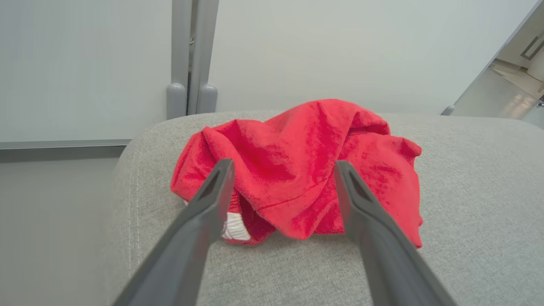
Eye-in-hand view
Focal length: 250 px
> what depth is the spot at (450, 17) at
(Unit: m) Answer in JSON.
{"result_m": 0.644}
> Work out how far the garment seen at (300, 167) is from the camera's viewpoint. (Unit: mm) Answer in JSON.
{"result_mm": 182}
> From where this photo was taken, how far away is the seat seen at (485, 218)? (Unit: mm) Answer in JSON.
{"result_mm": 284}
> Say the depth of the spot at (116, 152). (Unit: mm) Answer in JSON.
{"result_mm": 644}
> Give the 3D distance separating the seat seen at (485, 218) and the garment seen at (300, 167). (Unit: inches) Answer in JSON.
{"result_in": 10.1}
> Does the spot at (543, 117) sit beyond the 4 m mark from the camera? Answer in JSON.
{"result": false}
